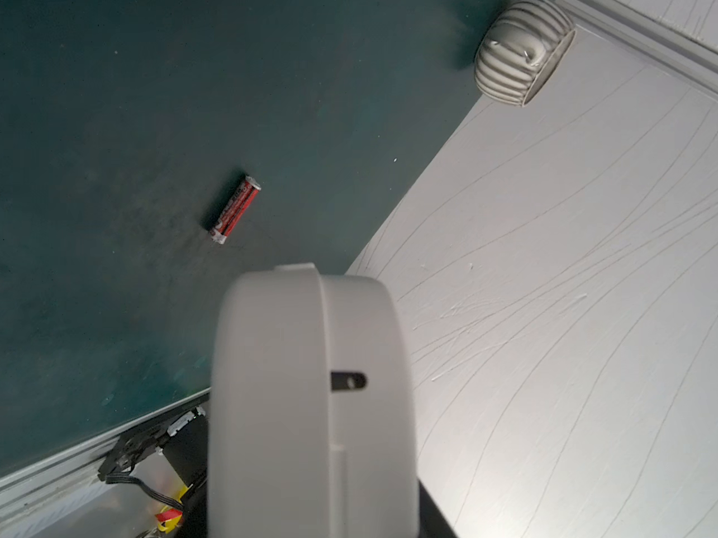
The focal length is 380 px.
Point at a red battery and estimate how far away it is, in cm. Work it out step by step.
Position in the image: (247, 188)
Edge pixels: (213, 239), (254, 180)
Size in the image = √((254 - 213)² + (239 - 180)²) = 72 px
Physical size ≈ 4.8 cm
Depth = focal length × physical size / size in the image = 380 × 4.8 / 72 = 25.3 cm
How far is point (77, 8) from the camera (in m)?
0.124
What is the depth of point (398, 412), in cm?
7.6
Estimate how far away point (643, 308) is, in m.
0.562
